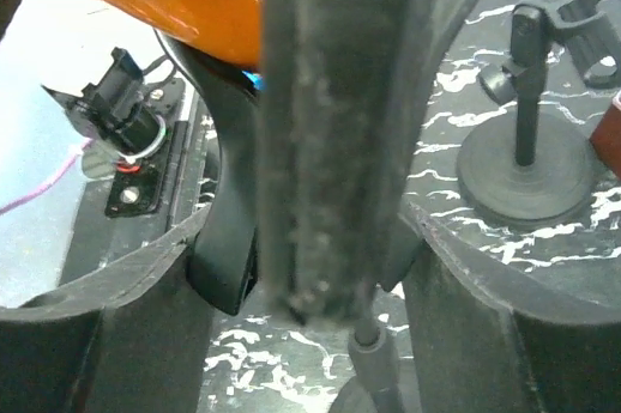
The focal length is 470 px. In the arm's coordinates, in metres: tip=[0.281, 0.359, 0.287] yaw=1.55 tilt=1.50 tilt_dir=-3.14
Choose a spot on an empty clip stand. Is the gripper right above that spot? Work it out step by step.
Empty clip stand: at (528, 175)
Where the gripper would land: (311, 214)
Gap right in the picture: about 0.121 m
Gap up in the picture: about 0.149 m
Picture right, in the arm's axes = (cos(yaw), sin(yaw)) = (cos(1.55), sin(1.55)) = (0.021, 1.000)
Picture up, in the arm's axes = (-sin(yaw), cos(yaw)) = (-1.000, 0.021)
Move = gap right * picture right + gap up * picture up = 0.121 * (0.021, 1.000) + 0.149 * (-1.000, 0.021) = (-0.146, 0.124) m
New position = tip + move = (0.281, 0.359) + (-0.146, 0.124) = (0.135, 0.483) m
Length of the move = sqrt((-0.146)^2 + 0.124^2) = 0.192 m
Lined up (within 0.02 m)? 0.192 >= 0.02, so no
